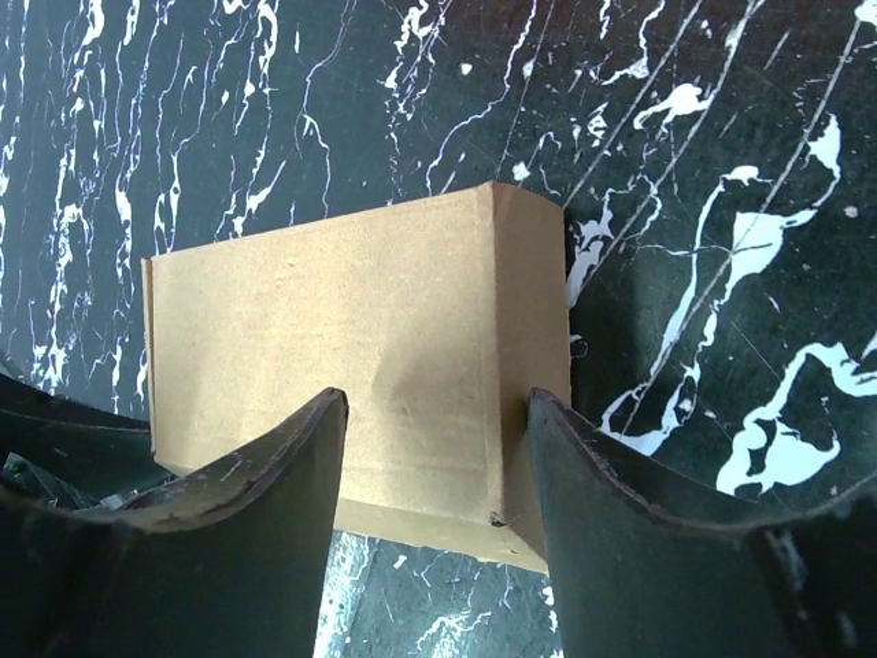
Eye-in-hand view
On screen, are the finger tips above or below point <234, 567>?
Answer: above
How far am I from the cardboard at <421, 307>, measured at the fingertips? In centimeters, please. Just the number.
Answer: 2.8
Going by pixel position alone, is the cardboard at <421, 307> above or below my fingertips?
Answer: above
